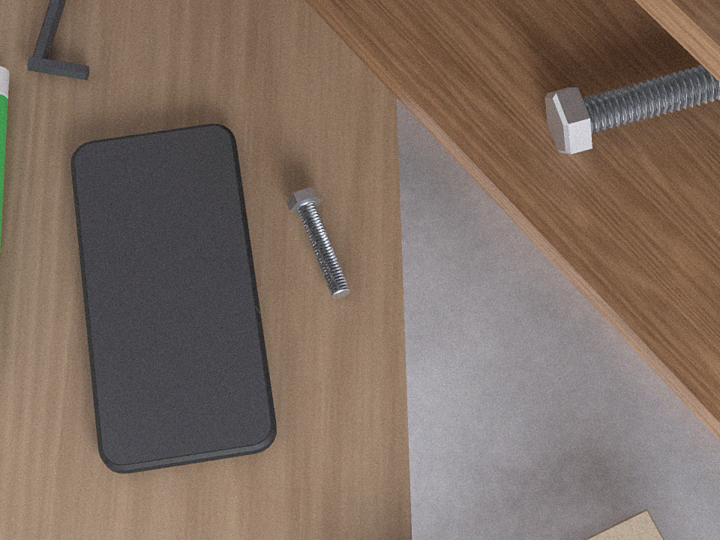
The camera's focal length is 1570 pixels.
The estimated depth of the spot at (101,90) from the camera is 26.4 inches.
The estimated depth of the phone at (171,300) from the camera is 24.6 inches.
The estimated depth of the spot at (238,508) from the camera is 23.7 inches.
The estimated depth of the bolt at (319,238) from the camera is 24.9 inches.
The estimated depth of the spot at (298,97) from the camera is 26.3 inches.
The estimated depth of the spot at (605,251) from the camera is 24.6 inches.
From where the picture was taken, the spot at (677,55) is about 25.9 inches away.
